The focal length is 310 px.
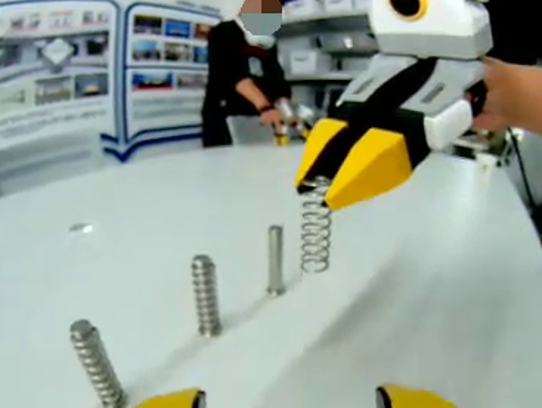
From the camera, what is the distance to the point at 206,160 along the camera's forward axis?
3.291 feet

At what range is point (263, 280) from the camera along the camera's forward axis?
10.97 inches

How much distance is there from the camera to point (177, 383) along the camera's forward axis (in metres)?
0.158

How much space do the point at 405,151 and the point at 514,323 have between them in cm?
19.3

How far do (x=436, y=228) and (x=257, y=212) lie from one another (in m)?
0.266

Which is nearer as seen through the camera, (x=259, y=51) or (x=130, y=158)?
(x=259, y=51)

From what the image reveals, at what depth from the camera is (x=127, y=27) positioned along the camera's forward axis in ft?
6.176

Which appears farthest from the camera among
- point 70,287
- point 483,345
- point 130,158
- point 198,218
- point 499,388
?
point 130,158

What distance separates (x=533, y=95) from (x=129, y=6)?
2.512m

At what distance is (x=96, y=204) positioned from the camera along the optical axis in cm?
53.6

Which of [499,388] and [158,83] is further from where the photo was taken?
[158,83]

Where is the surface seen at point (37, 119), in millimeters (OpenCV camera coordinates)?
(-1485, -595, 1547)

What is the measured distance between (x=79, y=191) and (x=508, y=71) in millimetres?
812

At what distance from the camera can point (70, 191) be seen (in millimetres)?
673

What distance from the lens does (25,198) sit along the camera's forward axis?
63.7 cm

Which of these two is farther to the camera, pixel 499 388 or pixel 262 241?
pixel 262 241

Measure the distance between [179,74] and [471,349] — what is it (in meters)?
2.637

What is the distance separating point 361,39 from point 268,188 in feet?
12.014

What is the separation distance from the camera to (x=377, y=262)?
31.0cm

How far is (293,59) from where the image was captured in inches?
109.16

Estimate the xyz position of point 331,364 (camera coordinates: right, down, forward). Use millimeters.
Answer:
(38, 99, 175)

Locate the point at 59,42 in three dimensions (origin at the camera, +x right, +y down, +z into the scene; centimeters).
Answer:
(-138.4, -111.7, 151.8)

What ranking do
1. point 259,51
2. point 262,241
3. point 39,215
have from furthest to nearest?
1. point 259,51
2. point 39,215
3. point 262,241
